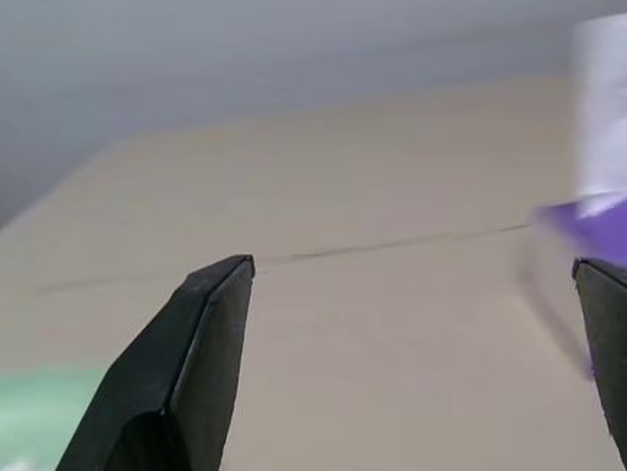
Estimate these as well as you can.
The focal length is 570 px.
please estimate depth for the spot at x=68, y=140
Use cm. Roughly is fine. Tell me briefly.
143 cm.
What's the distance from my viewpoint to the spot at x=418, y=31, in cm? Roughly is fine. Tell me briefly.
The camera is 131 cm from the spot at x=418, y=31.
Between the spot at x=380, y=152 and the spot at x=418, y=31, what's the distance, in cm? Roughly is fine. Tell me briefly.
Somewhere around 77 cm.
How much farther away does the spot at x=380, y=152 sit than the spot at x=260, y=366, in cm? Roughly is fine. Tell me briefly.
My estimate is 33 cm.
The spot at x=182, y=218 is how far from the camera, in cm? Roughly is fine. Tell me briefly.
57 cm or so.
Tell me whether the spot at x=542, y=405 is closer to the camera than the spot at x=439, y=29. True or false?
True.
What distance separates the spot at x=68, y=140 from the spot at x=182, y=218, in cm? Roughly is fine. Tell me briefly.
I get 100 cm.
